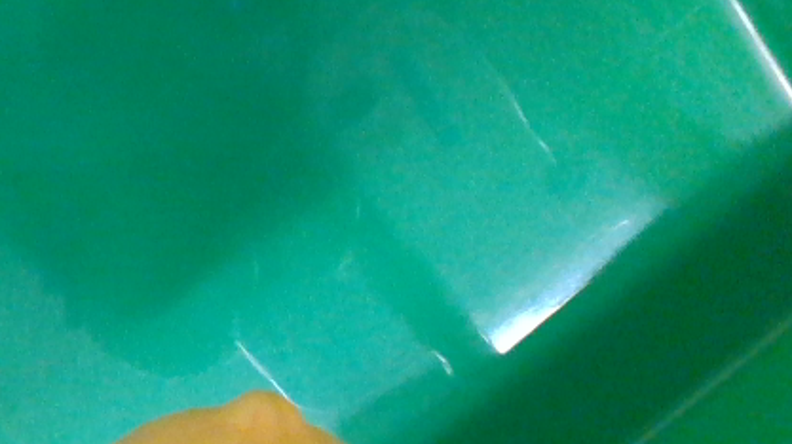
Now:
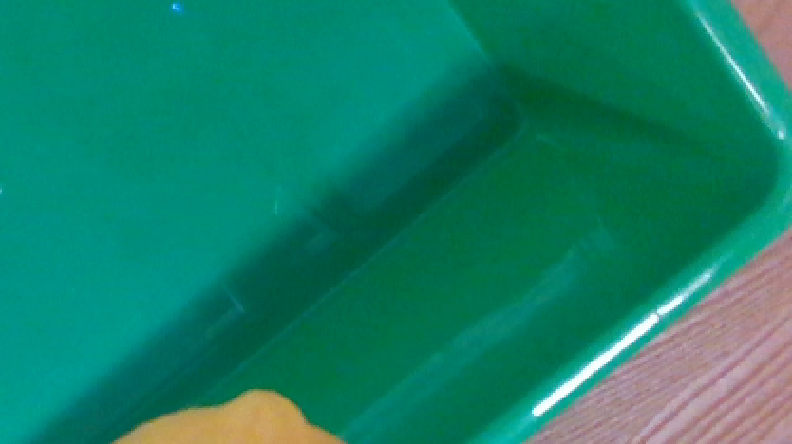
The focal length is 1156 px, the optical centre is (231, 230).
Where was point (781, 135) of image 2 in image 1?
out of view
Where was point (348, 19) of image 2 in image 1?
[575, 62]
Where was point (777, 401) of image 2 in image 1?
out of view
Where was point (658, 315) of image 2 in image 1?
out of view
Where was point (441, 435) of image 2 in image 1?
out of view
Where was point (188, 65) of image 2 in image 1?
[294, 143]
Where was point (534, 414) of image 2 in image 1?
out of view
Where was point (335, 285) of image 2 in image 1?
out of view
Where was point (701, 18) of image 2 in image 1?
out of view
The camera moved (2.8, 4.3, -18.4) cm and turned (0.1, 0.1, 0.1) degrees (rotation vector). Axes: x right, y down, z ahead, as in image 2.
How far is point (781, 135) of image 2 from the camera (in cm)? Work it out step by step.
Same point in image 1: out of view, so can't triangulate
Depth ≈ 32.1 cm
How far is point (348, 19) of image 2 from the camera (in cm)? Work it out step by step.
Same point in image 1: (575, 62)
Lens distortion: small
Without the rotation = (575, 62) rotated by (-0.1, -0.1, -0.1) degrees = (572, 64)
Disparity in x = 572 - 348 = 224 px
Pixels from centre = 572 - 231 = 341 px
Depth = (focal length × move right - pixels from centre × move ahead) / disparity = (1156 × 2.8 - 341 × (-18.4)) / 224 = (3236.8 - (-6274.4)) / 224 = 9511.2 / 224 = 42.5 cm
